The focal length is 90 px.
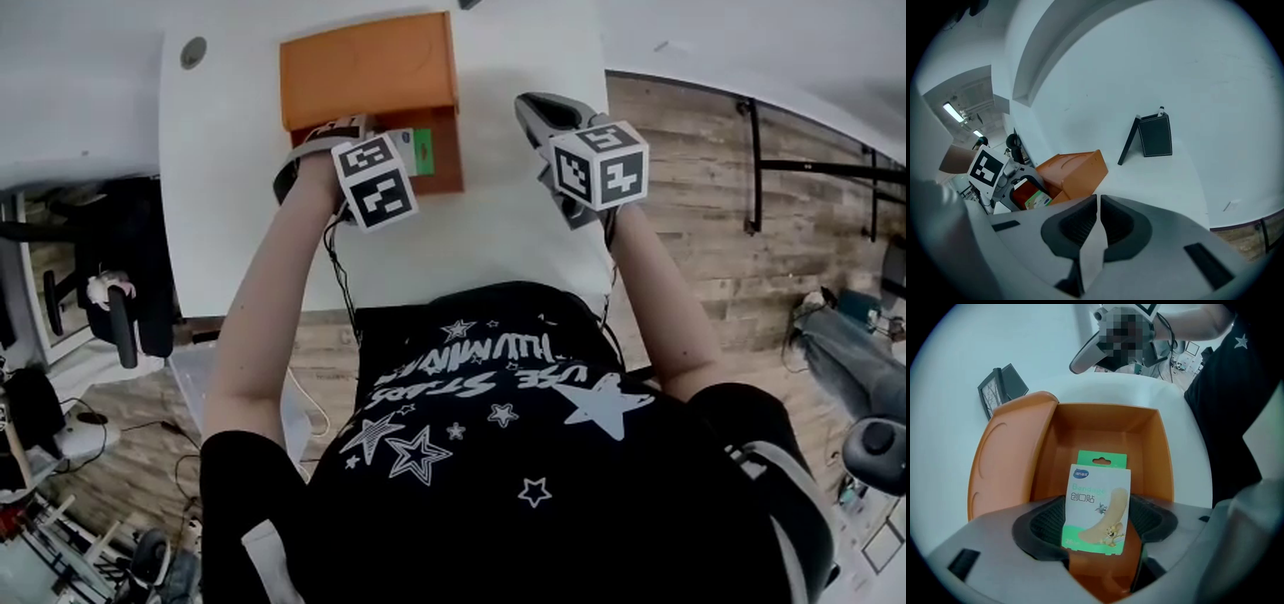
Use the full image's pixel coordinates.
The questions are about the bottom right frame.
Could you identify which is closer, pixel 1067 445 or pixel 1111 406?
pixel 1111 406

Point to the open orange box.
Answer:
[1009,456]

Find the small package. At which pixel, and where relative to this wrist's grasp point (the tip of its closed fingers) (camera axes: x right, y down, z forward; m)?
(1098, 503), offset (-0.007, 0.000, -0.023)

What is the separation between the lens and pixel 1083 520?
0.08 metres

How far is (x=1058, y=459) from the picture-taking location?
0.15 meters

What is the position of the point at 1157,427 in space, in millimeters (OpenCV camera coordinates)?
(85, -36, 108)

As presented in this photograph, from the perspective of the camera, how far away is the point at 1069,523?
80mm

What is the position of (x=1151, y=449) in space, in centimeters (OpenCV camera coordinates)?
(8.3, -0.6, 12.4)

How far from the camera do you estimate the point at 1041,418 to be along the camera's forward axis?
101 millimetres

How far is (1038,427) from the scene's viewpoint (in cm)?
9.7

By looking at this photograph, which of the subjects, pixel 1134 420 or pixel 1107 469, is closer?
pixel 1107 469

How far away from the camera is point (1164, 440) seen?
96mm

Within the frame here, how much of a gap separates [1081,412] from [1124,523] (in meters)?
0.16

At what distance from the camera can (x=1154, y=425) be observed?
0.12 m

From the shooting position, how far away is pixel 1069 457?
0.504ft

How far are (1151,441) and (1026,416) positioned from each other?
19.6 centimetres

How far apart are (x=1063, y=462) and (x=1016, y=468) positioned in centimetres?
7.6

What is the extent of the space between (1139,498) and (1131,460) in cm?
8.0

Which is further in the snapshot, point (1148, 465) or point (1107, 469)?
point (1148, 465)
